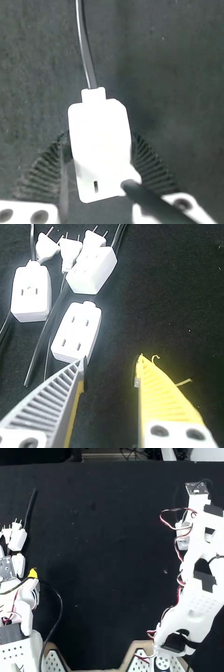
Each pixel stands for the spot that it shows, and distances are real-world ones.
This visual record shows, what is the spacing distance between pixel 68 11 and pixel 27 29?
0.028 meters

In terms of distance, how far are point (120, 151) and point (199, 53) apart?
0.087 metres

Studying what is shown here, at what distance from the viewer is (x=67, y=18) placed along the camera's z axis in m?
0.132

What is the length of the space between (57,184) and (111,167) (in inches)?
1.10

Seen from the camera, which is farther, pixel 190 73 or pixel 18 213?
pixel 190 73

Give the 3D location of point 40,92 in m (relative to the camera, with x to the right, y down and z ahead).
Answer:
(-0.048, -0.013, 0.144)

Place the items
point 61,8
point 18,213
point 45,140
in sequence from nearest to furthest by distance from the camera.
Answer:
point 18,213
point 61,8
point 45,140

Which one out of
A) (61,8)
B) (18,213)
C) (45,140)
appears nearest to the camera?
(18,213)

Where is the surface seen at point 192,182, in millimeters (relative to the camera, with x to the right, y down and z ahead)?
(63, 55, 166)

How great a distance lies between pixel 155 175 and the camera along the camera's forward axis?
94 millimetres

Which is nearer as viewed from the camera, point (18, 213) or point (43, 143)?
point (18, 213)

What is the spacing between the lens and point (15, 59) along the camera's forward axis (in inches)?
5.41

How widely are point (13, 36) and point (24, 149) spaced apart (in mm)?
77

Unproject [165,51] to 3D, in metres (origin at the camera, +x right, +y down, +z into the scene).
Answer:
(0.036, -0.040, 0.140)

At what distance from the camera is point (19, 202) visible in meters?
0.078

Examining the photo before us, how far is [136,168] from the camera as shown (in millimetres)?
99

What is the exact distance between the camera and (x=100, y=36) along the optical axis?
0.135 meters

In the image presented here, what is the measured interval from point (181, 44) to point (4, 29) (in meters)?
0.113

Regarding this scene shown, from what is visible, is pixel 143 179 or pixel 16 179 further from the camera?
pixel 16 179

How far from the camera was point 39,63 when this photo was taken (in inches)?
5.46

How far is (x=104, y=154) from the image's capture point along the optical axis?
4.10 inches

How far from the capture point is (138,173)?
97mm

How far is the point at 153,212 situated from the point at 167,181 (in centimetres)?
2.1
